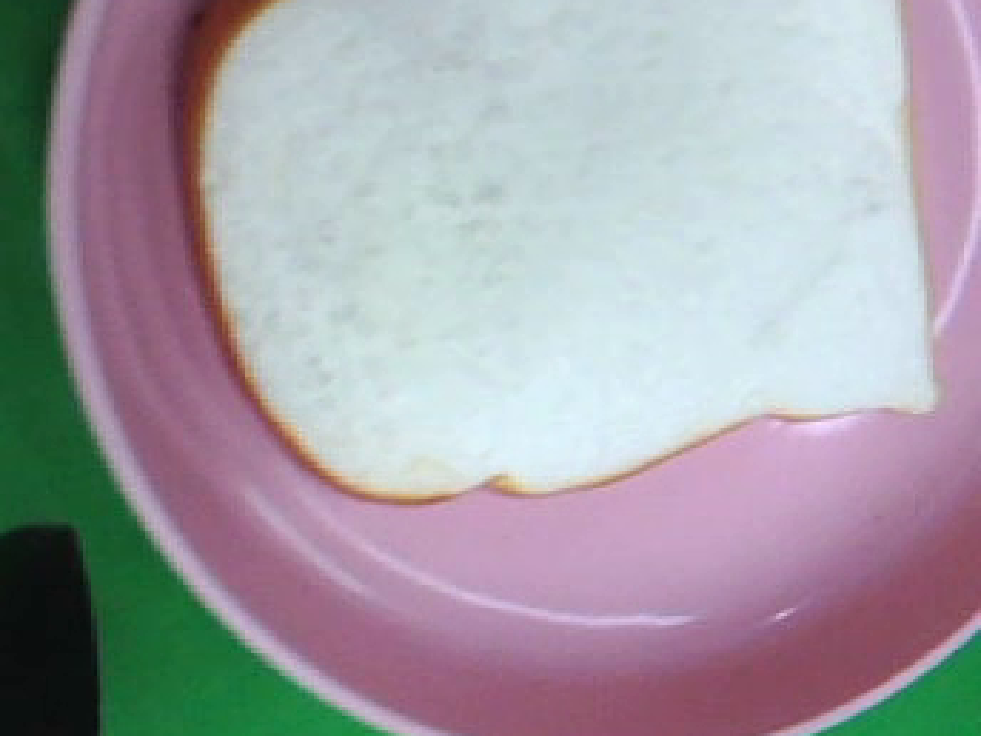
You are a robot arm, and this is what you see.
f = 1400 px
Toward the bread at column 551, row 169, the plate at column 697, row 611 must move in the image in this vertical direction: up.
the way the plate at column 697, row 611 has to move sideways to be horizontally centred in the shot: left.
